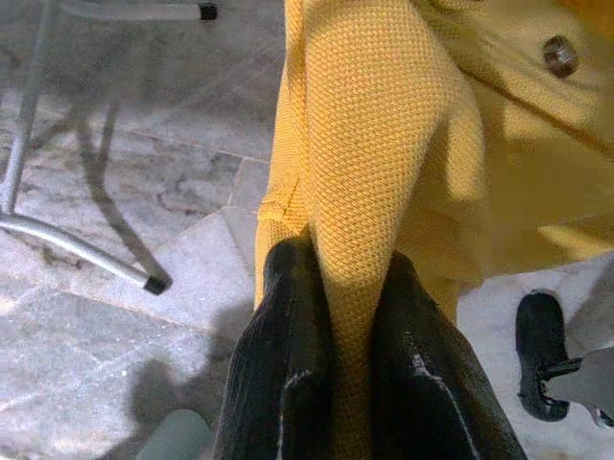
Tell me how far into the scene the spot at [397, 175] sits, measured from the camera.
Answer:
about 6.8 centimetres
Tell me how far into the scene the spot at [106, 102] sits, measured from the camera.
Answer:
about 67.3 centimetres
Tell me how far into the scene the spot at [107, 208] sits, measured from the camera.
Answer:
about 67.5 centimetres
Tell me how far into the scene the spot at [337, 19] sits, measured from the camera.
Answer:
about 7.3 centimetres
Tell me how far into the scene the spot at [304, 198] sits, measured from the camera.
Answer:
about 8.8 centimetres
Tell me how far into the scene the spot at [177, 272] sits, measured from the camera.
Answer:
about 68.3 centimetres
